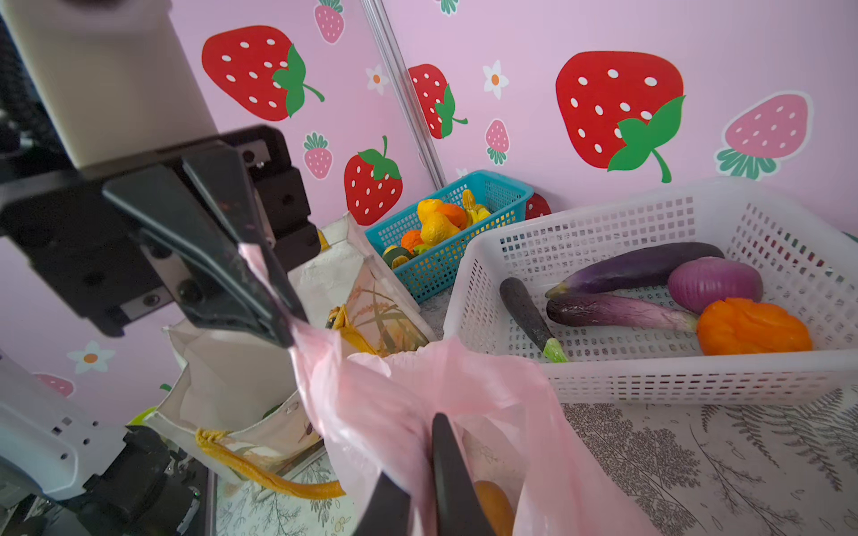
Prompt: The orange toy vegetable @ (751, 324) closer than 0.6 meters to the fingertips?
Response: Yes.

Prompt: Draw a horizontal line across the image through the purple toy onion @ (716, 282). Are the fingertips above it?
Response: No.

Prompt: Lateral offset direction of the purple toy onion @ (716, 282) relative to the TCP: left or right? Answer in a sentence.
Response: The lateral correction needed for the purple toy onion @ (716, 282) is to the right.

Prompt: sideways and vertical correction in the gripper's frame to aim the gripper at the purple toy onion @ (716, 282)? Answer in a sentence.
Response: Aligning the claw with the purple toy onion @ (716, 282) in the tool frame takes 30.2 centimeters to the right and 6.9 centimeters down.

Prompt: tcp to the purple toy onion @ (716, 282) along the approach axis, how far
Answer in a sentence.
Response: Ignoring sideways offset, the purple toy onion @ (716, 282) is ahead of the fingertips along the gripper's axis by 20.0 centimeters.

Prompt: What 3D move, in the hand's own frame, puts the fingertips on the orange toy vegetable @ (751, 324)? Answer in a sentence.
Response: The TCP reaches the orange toy vegetable @ (751, 324) after a tool-frame translation of 29.2 centimeters to the right, 7.9 centimeters down and 14.8 centimeters forward.

